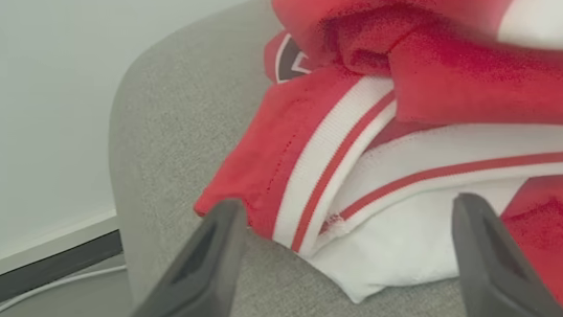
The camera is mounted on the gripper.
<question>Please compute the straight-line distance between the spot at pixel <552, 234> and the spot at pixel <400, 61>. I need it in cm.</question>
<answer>roughly 7.6 centimeters</answer>
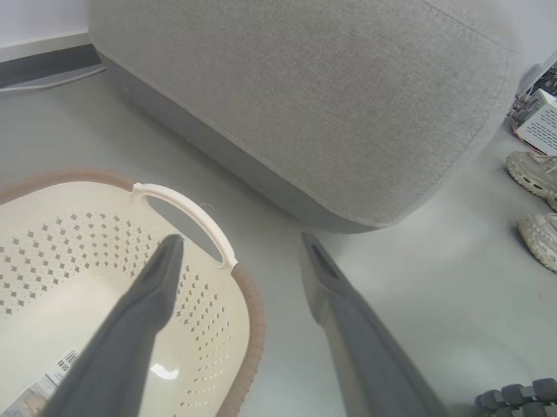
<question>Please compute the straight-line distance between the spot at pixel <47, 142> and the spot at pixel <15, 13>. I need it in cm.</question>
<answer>roughly 22.9 centimeters</answer>
